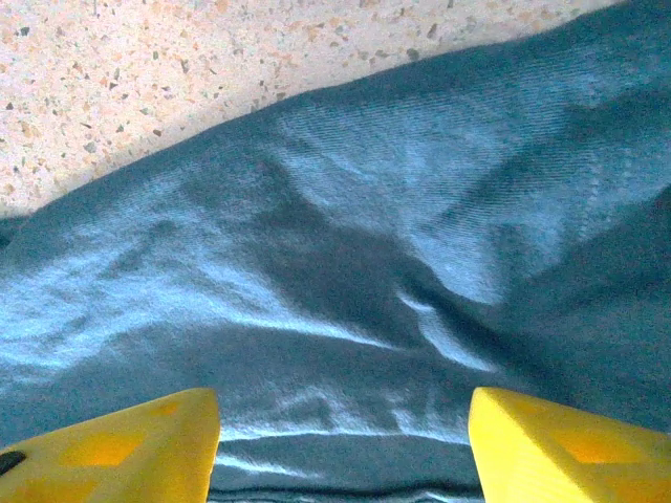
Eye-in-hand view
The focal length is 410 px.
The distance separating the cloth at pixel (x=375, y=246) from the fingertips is 52 mm.
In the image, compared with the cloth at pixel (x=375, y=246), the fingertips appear lower.
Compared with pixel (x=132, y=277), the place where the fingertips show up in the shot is lower.
